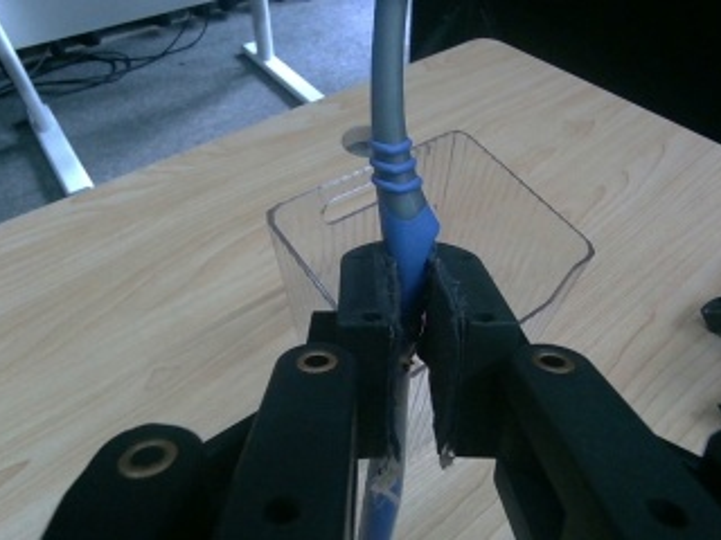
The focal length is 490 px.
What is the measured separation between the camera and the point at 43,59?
166.7cm

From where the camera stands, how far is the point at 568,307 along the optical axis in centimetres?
31.7

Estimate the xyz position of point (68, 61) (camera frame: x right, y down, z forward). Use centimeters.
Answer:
(-102.8, -73.4, 171.1)

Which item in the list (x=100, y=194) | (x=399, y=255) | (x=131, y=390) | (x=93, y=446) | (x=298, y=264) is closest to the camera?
(x=399, y=255)

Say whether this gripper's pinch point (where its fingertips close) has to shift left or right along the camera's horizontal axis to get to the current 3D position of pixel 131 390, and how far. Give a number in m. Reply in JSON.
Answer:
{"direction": "left", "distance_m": 0.138}

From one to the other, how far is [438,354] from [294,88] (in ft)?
5.201

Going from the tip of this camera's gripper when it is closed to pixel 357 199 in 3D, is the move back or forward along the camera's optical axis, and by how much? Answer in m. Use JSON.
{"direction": "forward", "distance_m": 0.115}

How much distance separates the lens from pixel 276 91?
161.0 cm

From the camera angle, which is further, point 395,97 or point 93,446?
point 93,446

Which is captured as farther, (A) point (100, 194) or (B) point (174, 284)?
(A) point (100, 194)

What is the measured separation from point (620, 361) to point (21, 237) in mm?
411

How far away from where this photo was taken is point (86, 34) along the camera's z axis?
68.13 inches

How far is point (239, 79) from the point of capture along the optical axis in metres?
1.655

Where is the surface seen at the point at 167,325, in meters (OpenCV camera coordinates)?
(-0.119, 0.034, 0.302)

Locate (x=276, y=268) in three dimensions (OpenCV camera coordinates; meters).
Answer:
(-0.057, -0.001, 0.333)

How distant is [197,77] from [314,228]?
5.472ft

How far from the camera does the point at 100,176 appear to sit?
1.316 meters

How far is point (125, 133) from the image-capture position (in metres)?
1.444

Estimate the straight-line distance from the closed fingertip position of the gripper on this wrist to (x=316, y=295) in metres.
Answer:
0.077

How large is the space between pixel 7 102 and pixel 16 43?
1.221 feet

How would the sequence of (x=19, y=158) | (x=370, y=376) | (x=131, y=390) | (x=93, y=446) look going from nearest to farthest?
(x=370, y=376) < (x=93, y=446) < (x=131, y=390) < (x=19, y=158)

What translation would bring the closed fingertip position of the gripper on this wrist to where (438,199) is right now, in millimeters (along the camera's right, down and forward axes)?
(33, -46, 152)

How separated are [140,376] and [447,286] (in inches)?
9.55

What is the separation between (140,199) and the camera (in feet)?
1.238

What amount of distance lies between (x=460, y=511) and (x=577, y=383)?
19.6cm

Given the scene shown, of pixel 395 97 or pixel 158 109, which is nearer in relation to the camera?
pixel 395 97

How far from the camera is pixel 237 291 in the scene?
0.320 meters
